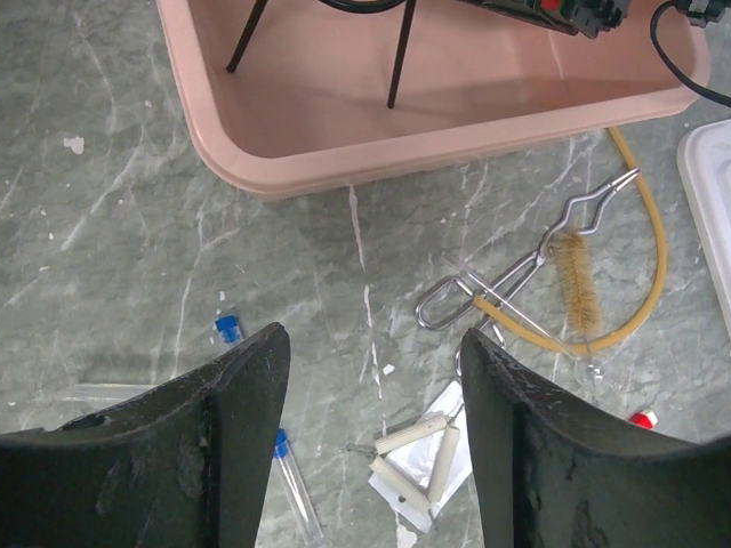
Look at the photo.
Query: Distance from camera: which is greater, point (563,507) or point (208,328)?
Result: point (208,328)
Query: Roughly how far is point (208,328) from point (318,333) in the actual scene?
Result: Roughly 7.4cm.
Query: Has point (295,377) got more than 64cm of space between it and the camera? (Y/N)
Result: N
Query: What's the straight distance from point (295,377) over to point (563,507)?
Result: My estimate is 30.0cm.
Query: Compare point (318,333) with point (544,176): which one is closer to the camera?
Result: That would be point (318,333).
